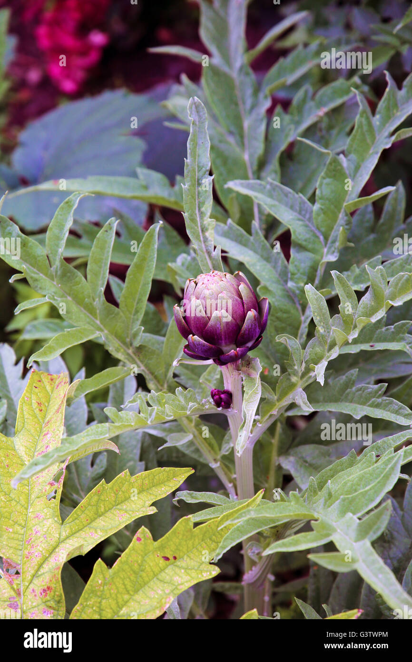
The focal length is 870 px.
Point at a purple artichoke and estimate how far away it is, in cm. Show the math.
Position in the image: (220, 317)
Endpoints: (220, 365), (221, 272)
Size in pixels = √((221 - 220)² + (365 - 272)²) = 93 px
Physical size ≈ 7.7 cm
Depth = focal length × physical size / size in pixels = 870 × 7.7 / 93 = 72.0 cm
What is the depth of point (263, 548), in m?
0.796
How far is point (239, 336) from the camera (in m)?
0.725
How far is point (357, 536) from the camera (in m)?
0.638
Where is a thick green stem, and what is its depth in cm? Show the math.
Position in the image: (243, 475)
Endpoints: (231, 364), (259, 612)
Size in pixels = √((259 - 231)² + (612 - 364)²) = 250 px
Physical size ≈ 22.7 cm
Depth = focal length × physical size / size in pixels = 870 × 22.7 / 250 = 79.0 cm
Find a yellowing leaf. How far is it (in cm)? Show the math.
Position in the image: (154, 570)
Endpoints: (71, 617), (262, 493)
Size in pixels = √((262 - 71)² + (617 - 493)²) = 228 px
Physical size ≈ 18.7 cm
Depth = focal length × physical size / size in pixels = 870 × 18.7 / 228 = 71.4 cm
